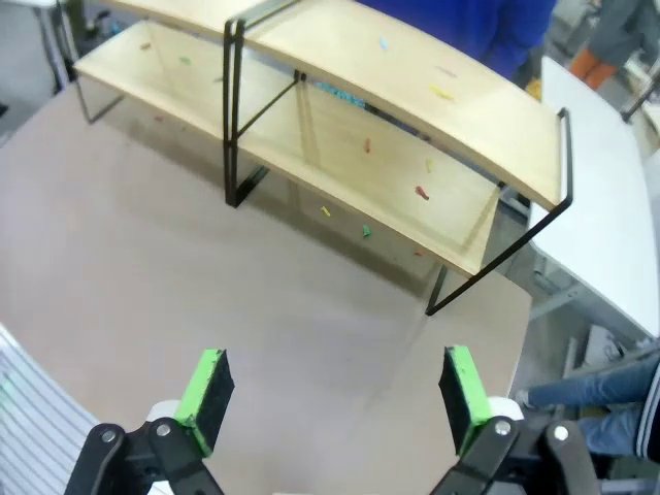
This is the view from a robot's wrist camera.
So how far is the spot at <121, 103> from the spot at <139, 146> in mm? No need to be exact. Say it as you would aloud.
One hundred sixty millimetres.
If you measured from the camera, how much farther would the spot at <168, 79> be than the spot at <63, 448> in mm? No need to be exact. Say it as you would aloud.
One hundred forty-three millimetres.
Is it the case that the spot at <539, 189> is closer to the camera than the spot at <271, 232>? Answer yes or no.
Yes.
So how far away from us is the spot at <139, 146> in this picture in mm? No need to be exact. Say it as you would aloud.
Six hundred seventy millimetres.
Please identify which of the spot at <121, 103> and the spot at <204, 375> is nearest the camera.
The spot at <204, 375>.
Roughly how far is the spot at <539, 189> from the spot at <168, 79> in the actual scene in mm? No need to be exact. Say it as you would aloud.
Five hundred eighty-eight millimetres.
In the actual world, the spot at <271, 232> is how far from the spot at <204, 375> in mm? No need to be exact. Say it as you would aloud.
Five hundred forty-five millimetres.
